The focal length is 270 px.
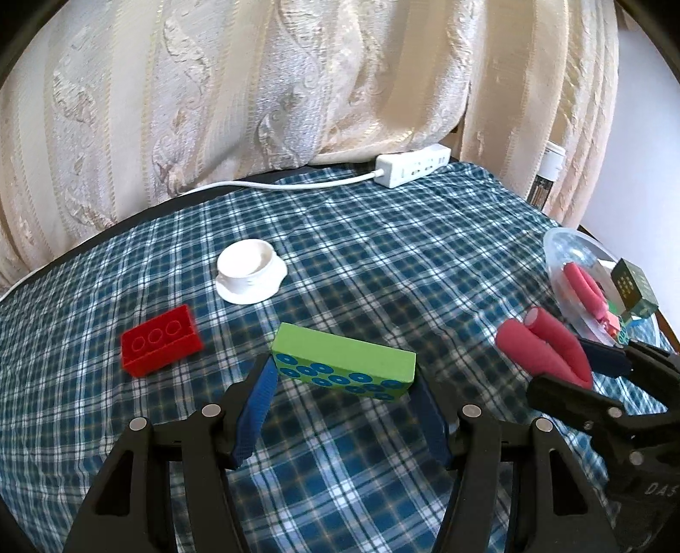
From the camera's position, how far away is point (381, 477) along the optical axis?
0.379 ft

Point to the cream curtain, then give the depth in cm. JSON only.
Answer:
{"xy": [253, 83], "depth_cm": 23.6}

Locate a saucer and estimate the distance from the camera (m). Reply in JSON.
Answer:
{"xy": [260, 292], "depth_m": 0.208}

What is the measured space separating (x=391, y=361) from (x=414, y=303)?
0.113 meters

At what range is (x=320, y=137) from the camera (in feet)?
1.104

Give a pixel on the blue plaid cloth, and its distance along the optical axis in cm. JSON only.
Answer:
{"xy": [382, 255], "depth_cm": 25.4}

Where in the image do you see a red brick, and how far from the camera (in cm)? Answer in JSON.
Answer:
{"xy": [161, 339], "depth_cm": 15.2}

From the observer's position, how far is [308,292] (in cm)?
21.7

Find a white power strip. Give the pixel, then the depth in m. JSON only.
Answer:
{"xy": [412, 165], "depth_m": 0.371}

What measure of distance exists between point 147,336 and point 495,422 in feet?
0.691

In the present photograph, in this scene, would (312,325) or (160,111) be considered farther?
(160,111)

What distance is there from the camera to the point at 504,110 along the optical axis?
41.4 cm

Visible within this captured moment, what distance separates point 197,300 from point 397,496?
0.210 m

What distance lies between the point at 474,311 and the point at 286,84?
1.023ft

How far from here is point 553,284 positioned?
20.6 centimetres

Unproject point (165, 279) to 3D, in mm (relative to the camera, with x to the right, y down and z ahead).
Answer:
(-173, 1, 222)

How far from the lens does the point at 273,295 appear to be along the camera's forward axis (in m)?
0.213

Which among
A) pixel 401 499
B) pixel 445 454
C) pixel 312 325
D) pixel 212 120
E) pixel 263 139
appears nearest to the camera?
pixel 445 454

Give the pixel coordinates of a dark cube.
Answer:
[631,285]

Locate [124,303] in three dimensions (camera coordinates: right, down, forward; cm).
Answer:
(-21.2, 2.4, 19.7)

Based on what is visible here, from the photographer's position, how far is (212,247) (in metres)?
0.257

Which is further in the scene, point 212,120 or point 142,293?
point 212,120

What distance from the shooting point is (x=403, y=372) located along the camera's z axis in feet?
0.330
